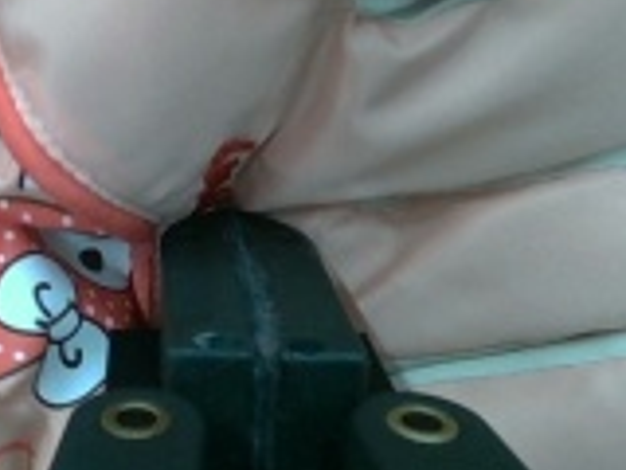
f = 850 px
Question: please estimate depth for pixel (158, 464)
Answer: 64 mm

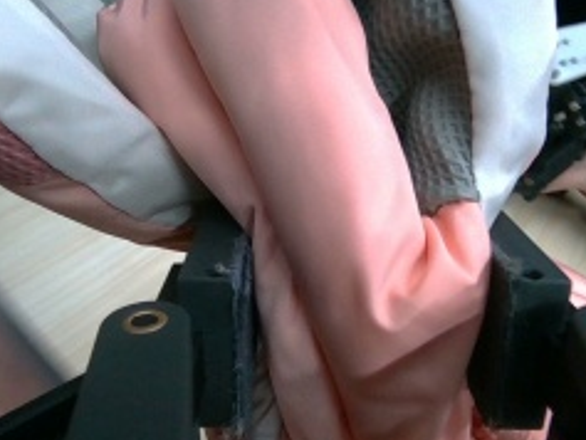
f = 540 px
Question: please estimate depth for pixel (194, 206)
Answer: 93 mm

